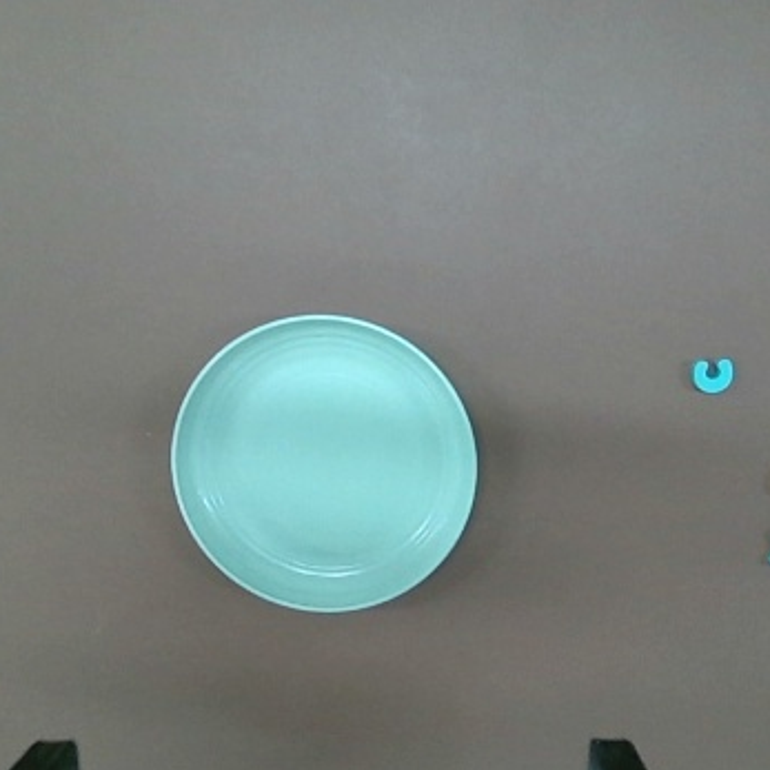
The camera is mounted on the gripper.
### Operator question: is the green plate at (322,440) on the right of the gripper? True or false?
False

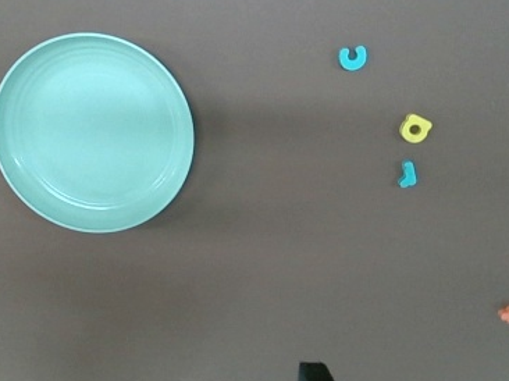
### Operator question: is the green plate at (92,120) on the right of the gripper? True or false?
False

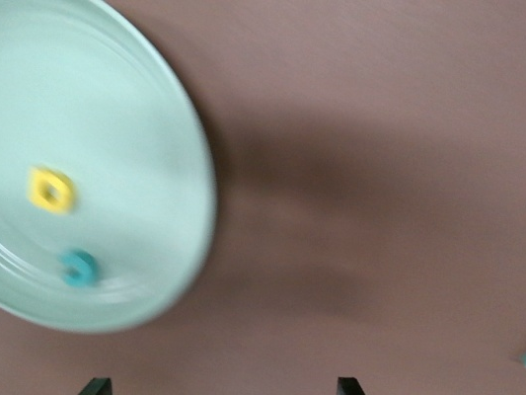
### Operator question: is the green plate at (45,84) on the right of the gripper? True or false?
False

